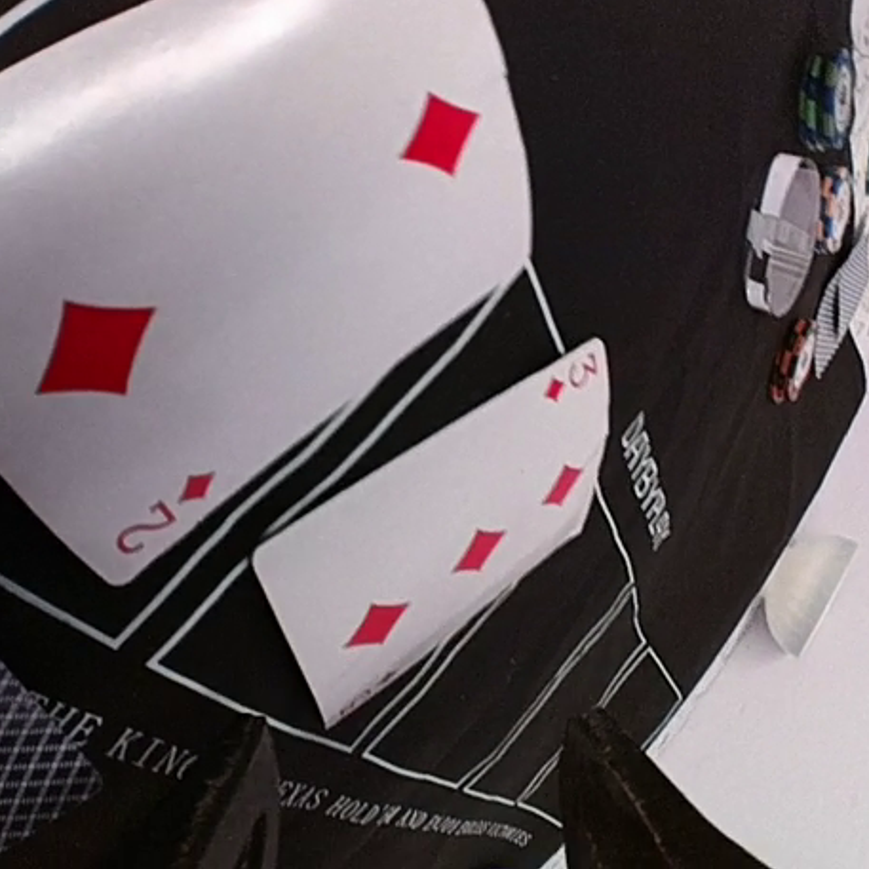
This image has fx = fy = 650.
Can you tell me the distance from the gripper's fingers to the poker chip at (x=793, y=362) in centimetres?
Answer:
24.5
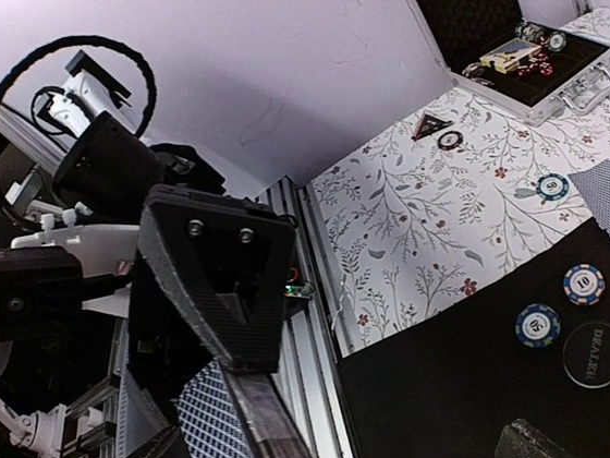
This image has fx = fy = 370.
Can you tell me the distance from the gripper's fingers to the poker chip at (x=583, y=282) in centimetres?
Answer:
30.6
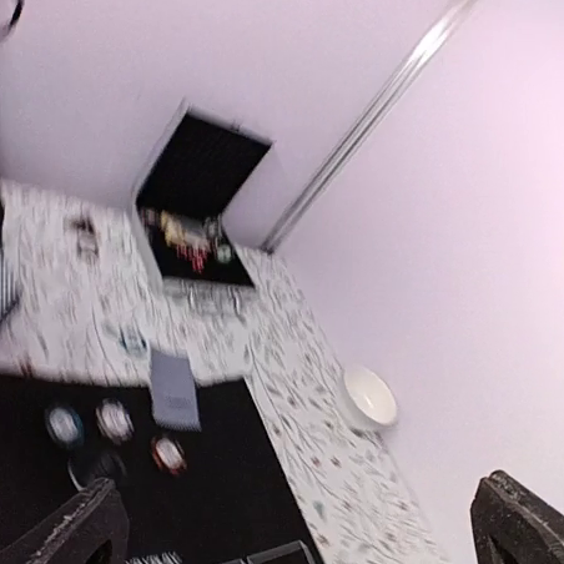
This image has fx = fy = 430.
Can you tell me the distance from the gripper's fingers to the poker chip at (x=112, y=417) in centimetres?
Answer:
42.7
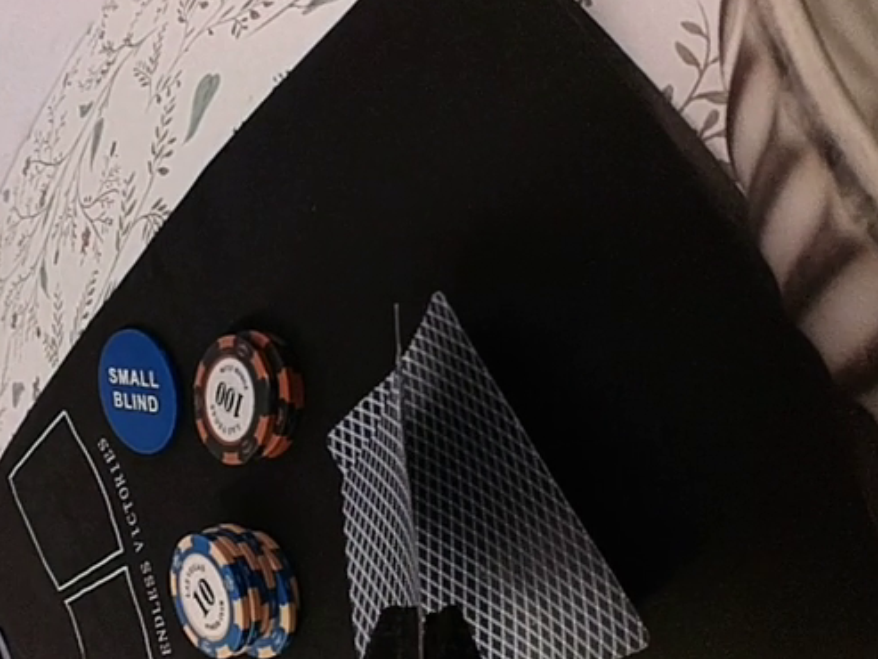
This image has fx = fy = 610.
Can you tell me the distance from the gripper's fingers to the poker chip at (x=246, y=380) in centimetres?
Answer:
10.0
